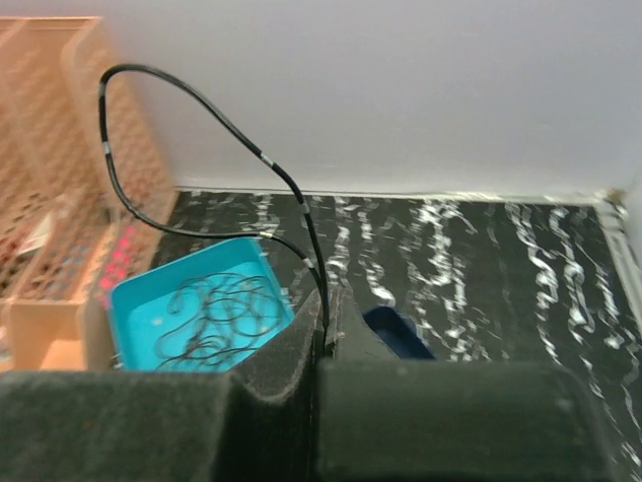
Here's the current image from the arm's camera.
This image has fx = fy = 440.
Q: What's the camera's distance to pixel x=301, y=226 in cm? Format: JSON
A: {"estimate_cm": 65.2}
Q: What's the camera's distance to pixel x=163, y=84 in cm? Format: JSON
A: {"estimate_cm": 60.6}
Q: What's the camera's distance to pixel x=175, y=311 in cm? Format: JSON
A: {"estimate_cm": 57.2}
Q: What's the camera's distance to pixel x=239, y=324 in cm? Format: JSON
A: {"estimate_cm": 55.0}
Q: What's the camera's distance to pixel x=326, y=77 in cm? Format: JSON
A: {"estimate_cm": 57.2}
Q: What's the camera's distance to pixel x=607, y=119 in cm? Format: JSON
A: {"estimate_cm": 56.0}
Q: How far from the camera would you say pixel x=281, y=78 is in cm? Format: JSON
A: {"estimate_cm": 58.0}
